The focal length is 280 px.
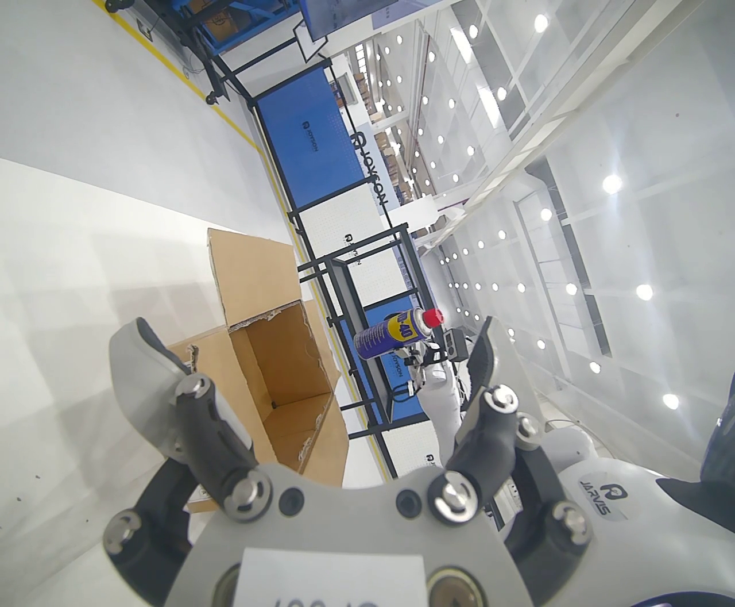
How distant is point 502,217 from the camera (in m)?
5.333

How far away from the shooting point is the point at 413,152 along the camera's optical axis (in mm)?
5630

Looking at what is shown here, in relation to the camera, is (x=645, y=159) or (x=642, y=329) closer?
(x=645, y=159)

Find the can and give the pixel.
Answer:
(397, 334)

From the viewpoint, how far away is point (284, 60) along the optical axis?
294.3cm

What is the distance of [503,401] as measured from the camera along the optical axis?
0.268 feet

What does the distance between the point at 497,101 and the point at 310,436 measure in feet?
18.532

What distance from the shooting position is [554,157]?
421.3cm

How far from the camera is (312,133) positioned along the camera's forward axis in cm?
321.9

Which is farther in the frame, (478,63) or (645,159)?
(478,63)

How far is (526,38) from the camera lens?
134.50 inches

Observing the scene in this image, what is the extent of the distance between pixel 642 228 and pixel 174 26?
220.52 inches

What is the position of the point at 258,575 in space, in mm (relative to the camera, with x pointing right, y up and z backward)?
(-17, -50, -48)

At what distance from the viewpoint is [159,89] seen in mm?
1675

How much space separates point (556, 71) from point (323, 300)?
430.1 centimetres

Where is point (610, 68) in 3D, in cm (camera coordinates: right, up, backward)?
(328.1, 303.7, -305.0)

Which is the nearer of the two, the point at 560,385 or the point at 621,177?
the point at 621,177

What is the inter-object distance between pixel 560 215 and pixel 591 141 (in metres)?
1.117
